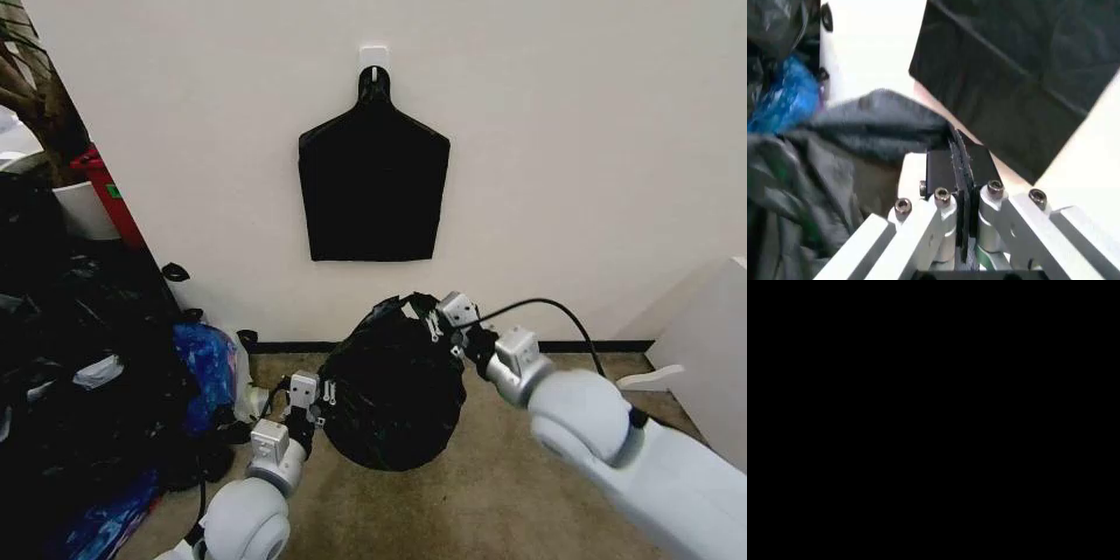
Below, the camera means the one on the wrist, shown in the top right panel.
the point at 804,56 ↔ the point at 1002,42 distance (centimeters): 66
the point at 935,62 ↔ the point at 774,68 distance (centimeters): 48
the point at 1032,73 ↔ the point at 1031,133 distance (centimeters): 7
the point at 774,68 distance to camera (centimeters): 54
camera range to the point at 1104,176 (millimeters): 291
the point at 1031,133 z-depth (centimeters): 32
